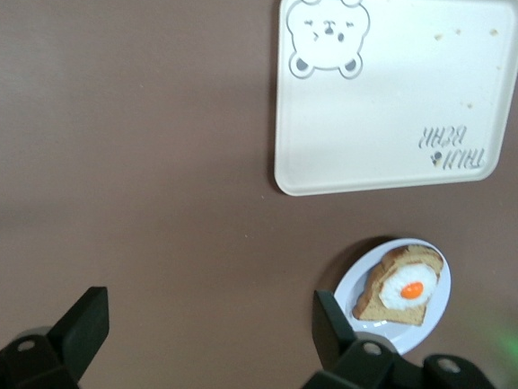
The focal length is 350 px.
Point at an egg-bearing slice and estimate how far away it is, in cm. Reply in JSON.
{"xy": [408, 287], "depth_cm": 51.7}
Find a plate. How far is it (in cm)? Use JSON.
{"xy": [397, 76], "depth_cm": 47.9}
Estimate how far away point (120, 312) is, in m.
0.47
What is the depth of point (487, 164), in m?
0.56
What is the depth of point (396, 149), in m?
0.51
